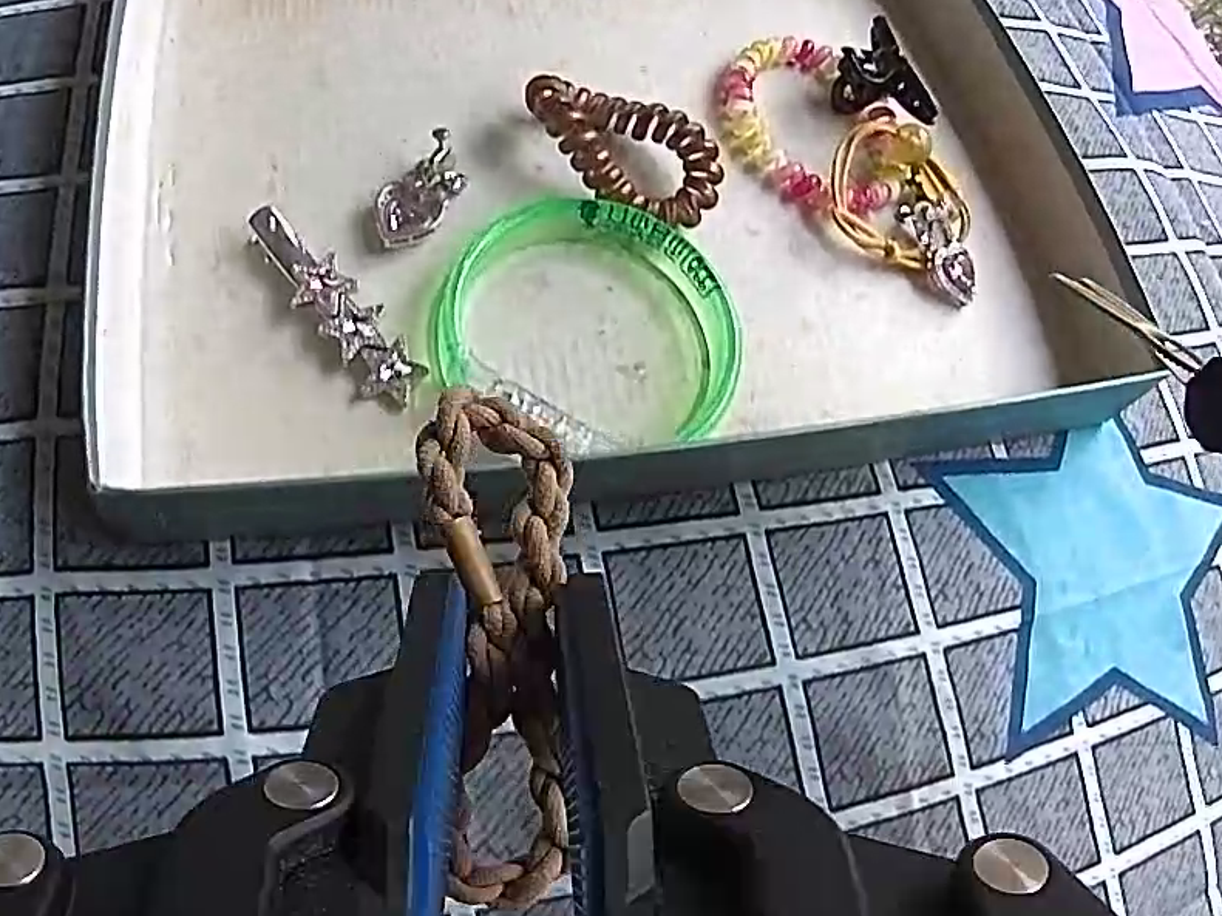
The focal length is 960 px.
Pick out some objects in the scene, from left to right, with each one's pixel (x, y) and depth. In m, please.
- silver star hair clip: [380, 368], 0.232 m
- silver heart pendant: [411, 206], 0.253 m
- brown spiral hair tie: [584, 124], 0.252 m
- green plastic bracelet: [668, 252], 0.253 m
- pink yellow beaded bracelet: [745, 128], 0.284 m
- black butterfly hair clip: [864, 79], 0.284 m
- silver heart pendant: [950, 274], 0.268 m

